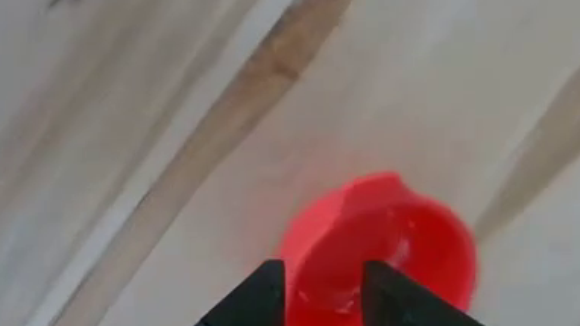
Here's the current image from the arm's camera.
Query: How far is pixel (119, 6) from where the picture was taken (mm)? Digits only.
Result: 139
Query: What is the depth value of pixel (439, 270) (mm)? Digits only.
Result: 151
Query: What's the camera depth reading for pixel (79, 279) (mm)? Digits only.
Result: 152
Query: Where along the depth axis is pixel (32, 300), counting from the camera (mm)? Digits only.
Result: 150
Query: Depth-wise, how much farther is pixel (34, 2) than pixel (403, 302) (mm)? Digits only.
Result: 52
